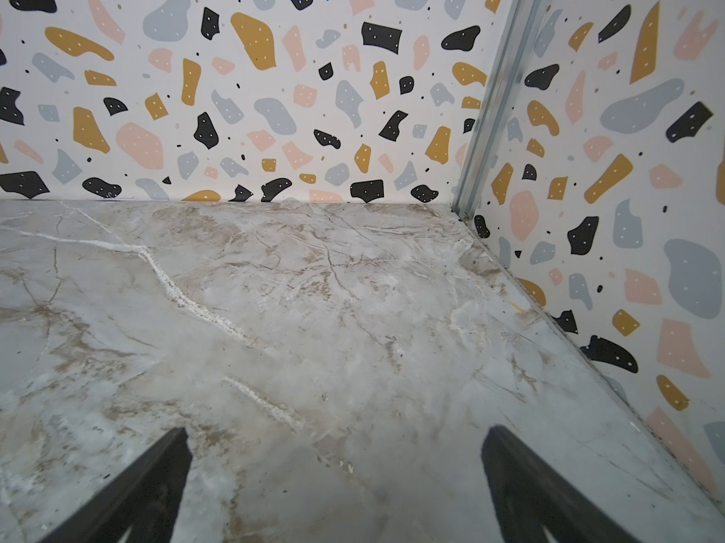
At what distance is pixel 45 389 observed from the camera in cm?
19.2

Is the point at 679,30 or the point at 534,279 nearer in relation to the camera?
the point at 679,30

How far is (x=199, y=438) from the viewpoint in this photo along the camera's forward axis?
18.5 centimetres

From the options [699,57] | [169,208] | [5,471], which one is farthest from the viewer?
[169,208]

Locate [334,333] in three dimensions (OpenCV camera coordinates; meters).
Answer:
(-0.025, 0.050, 0.267)

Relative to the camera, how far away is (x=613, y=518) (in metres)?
0.191

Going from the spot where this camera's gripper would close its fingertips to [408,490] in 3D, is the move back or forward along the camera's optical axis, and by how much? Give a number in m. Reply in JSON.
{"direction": "forward", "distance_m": 0.088}

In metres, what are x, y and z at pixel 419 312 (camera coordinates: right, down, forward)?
(0.053, 0.037, 0.300)

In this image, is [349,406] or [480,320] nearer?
[349,406]

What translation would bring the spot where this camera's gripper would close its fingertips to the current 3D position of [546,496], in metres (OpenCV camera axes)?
(0.049, -0.003, -0.023)

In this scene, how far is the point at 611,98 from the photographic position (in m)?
0.323

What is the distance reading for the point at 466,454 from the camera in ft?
0.670

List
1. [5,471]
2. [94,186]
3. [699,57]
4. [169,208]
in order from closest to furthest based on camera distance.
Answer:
1. [5,471]
2. [699,57]
3. [169,208]
4. [94,186]

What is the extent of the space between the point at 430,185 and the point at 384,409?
389 millimetres

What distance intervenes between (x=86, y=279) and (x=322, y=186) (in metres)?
0.321

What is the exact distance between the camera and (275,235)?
373mm

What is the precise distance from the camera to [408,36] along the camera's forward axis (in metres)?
0.396

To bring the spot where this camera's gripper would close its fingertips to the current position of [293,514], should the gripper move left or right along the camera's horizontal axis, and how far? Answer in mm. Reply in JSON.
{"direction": "left", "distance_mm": 29}

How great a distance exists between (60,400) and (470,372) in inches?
11.58

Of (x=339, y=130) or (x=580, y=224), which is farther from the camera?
(x=339, y=130)

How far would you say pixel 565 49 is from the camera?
0.366 meters

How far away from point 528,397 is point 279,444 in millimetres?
186

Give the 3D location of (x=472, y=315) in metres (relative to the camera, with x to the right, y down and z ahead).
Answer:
(0.105, 0.040, 0.307)

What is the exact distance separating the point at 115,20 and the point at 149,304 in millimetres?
320

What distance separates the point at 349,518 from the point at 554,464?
0.137 m

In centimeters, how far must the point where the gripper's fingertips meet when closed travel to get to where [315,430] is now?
11.8

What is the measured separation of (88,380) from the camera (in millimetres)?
202
